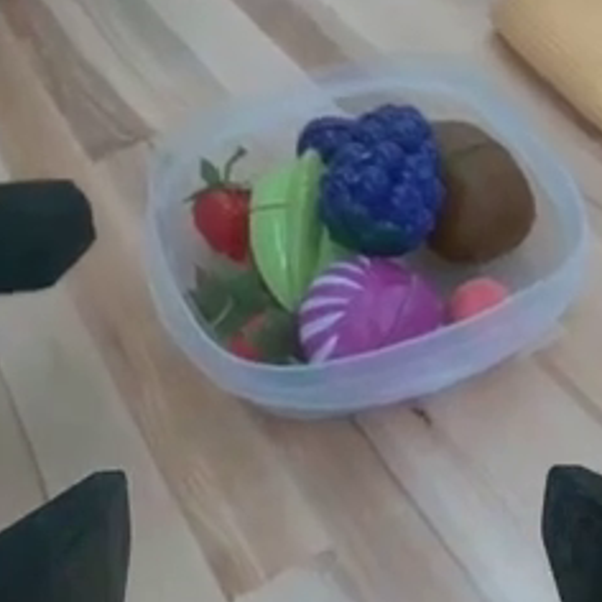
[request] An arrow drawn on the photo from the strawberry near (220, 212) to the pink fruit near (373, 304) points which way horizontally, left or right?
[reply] right
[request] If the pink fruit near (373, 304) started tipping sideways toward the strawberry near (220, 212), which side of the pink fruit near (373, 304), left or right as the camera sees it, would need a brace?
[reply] left
